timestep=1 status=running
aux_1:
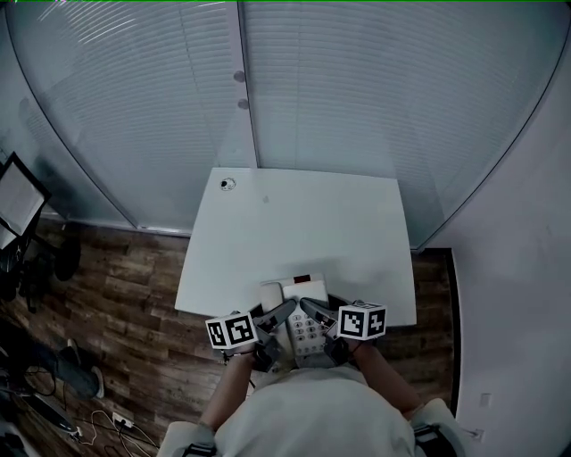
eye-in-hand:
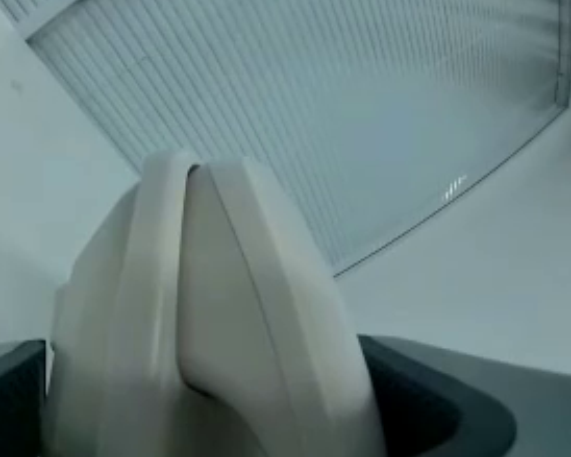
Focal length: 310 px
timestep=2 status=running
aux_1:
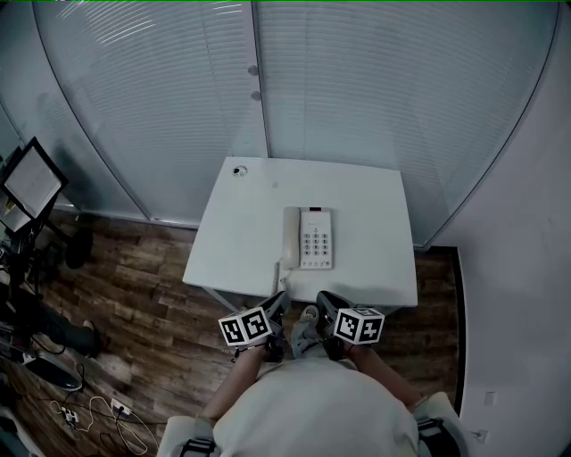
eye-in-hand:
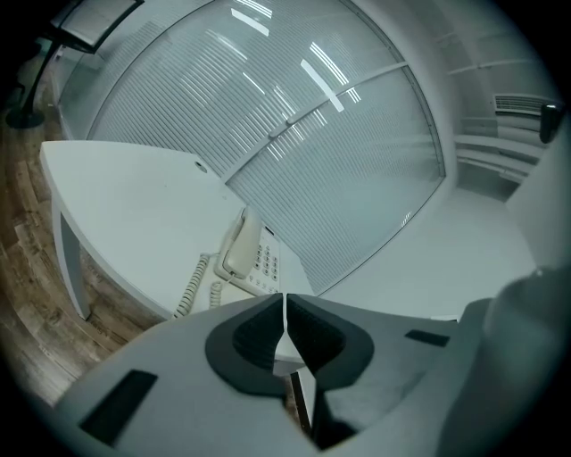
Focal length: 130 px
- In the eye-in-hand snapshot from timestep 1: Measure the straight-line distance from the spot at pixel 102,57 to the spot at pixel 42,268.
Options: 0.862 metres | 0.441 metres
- 0.441 metres
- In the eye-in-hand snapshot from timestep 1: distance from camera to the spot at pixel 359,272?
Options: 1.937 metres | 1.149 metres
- 1.149 metres
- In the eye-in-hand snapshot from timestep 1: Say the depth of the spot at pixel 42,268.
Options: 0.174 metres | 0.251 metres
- 0.251 metres
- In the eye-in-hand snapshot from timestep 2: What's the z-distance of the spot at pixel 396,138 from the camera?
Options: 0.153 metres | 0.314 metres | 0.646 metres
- 0.646 metres
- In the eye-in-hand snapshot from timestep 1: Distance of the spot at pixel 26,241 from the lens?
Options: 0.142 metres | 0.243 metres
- 0.243 metres
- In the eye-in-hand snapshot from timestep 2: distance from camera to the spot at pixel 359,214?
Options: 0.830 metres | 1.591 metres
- 0.830 metres
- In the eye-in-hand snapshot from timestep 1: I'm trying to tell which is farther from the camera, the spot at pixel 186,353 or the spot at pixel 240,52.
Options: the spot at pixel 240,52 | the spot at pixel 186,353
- the spot at pixel 240,52
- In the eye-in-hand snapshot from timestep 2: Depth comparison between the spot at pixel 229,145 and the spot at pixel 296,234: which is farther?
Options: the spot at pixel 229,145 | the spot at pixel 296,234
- the spot at pixel 296,234
